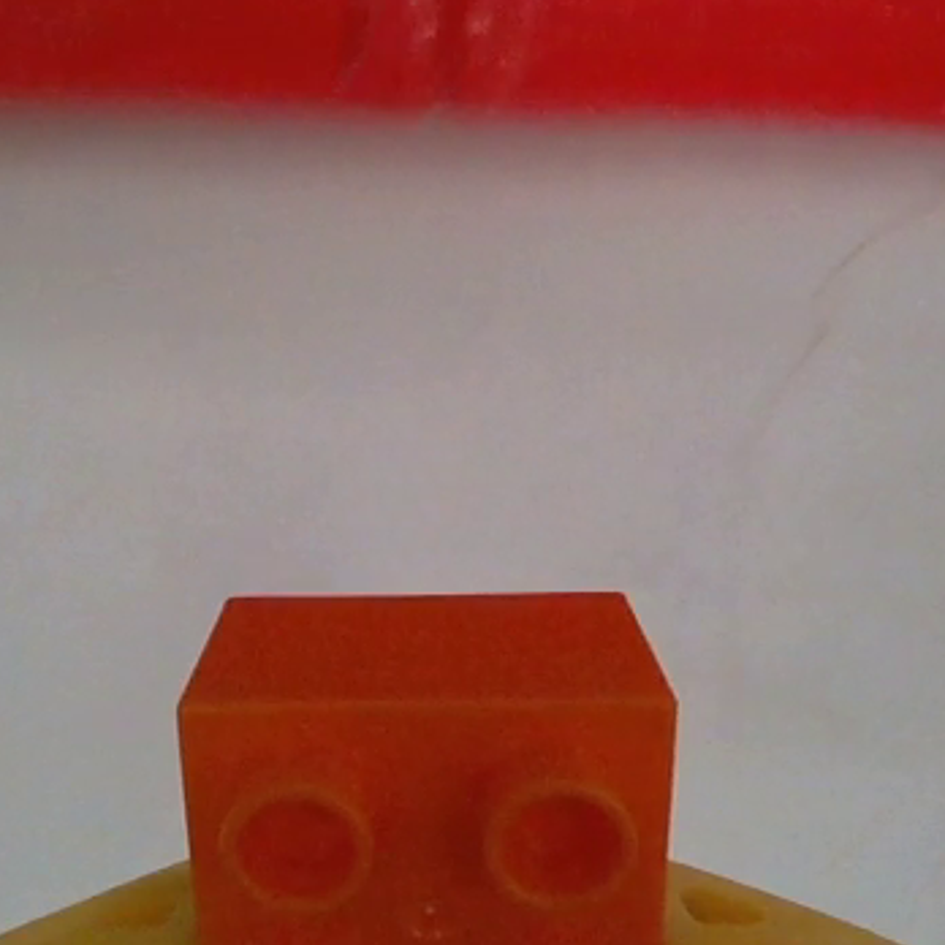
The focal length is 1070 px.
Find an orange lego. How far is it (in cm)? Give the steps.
Pixel: (427, 783)
Endpoints: (194, 886), (663, 886)
Size in the image = 663 − 194 = 469 px
Actual size ≈ 3.0 cm
Depth = focal length × actual size / size in the image = 1070 × 3.0 / 469 = 6.8 cm
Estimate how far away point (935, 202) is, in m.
0.244
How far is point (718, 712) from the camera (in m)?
0.235
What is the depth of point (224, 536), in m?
0.216
